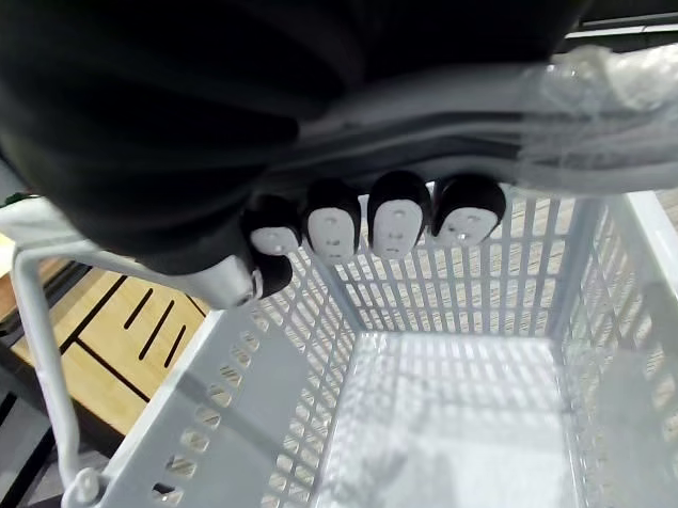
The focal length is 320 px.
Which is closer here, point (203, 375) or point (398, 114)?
point (398, 114)

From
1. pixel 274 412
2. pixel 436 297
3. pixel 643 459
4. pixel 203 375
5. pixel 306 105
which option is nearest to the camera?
pixel 306 105

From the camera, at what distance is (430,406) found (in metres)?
0.316

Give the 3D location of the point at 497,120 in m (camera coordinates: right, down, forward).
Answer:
(0.032, -0.027, 0.068)

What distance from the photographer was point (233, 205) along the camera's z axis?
0.228ft

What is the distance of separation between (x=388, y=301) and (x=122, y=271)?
0.272 meters

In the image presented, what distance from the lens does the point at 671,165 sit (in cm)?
6.6

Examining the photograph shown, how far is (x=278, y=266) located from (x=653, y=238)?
0.462 ft

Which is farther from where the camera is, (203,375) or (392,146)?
(203,375)

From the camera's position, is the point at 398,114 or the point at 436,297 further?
the point at 436,297

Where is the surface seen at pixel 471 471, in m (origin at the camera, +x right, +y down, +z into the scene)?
(0.113, 0.186, 0.271)

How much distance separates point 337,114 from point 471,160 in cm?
3.4

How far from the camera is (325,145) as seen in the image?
2.92 inches

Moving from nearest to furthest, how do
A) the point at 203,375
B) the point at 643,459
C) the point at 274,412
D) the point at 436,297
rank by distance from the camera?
the point at 643,459 < the point at 203,375 < the point at 274,412 < the point at 436,297

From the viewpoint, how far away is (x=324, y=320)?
337 mm

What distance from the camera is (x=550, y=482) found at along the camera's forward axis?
0.266 meters

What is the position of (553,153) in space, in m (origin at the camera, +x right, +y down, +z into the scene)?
(0.046, -0.022, 0.071)

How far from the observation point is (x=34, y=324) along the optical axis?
0.131 metres

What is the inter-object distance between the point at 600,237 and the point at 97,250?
0.781 ft

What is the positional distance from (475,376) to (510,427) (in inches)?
2.14

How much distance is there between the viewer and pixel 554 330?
0.306 m

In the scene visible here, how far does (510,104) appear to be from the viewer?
0.212 feet
